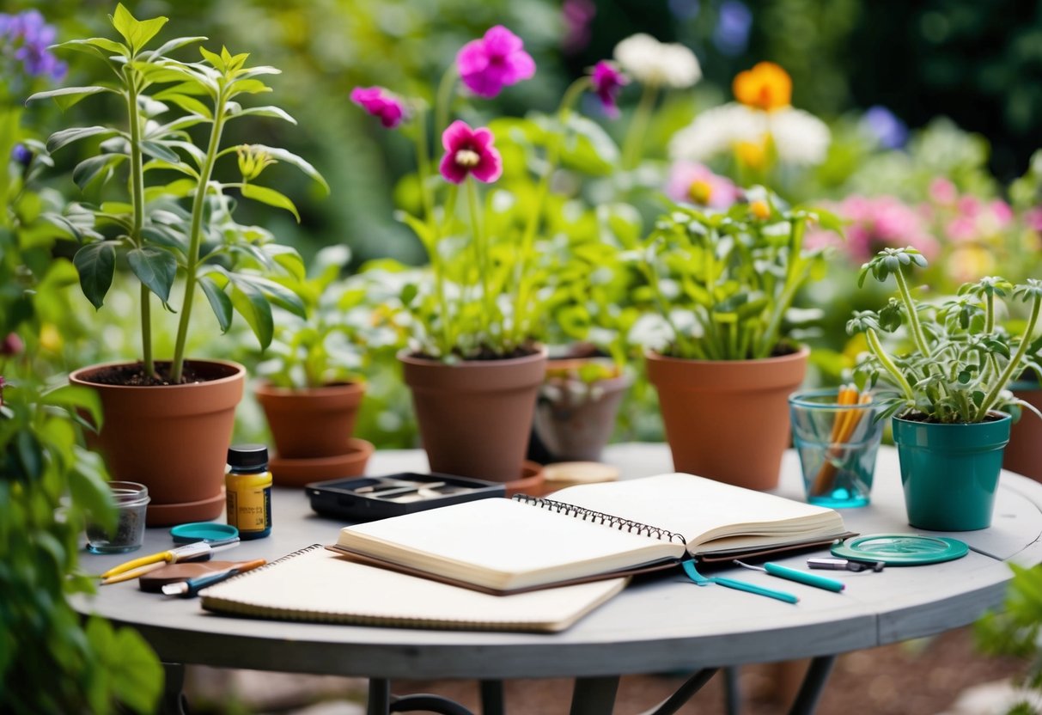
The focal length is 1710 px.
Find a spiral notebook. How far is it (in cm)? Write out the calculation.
Location: (588, 532)
Endpoints: (333, 548), (837, 515)
Apparent size = sqrt((837 - 333)^2 + (548 - 515)^2) = 505 px
Physical size: about 36.1 cm
Depth = focal length * physical size / apparent size = 1710 * 36.1 / 505 = 122.2 cm
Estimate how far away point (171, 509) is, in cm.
133.2
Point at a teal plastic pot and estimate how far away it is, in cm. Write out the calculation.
Location: (950, 471)
Endpoints: (938, 530), (959, 424)
Apparent size = sqrt((959 - 938)^2 + (530 - 424)^2) = 108 px
Physical size: about 8.1 cm
Depth = focal length * physical size / apparent size = 1710 * 8.1 / 108 = 128.2 cm
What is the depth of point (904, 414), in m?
1.313
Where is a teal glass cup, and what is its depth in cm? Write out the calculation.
Location: (835, 447)
Endpoints: (821, 390), (850, 507)
Apparent size = sqrt((850 - 821)^2 + (507 - 390)^2) = 121 px
Physical size: about 9.7 cm
Depth = focal length * physical size / apparent size = 1710 * 9.7 / 121 = 137.1 cm
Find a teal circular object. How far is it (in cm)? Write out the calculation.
Location: (901, 549)
Endpoints: (831, 548), (969, 549)
Apparent size = sqrt((969 - 831)^2 + (549 - 548)^2) = 138 px
Physical size: about 10.0 cm
Depth = focal length * physical size / apparent size = 1710 * 10.0 / 138 = 123.9 cm
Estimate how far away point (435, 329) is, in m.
1.498
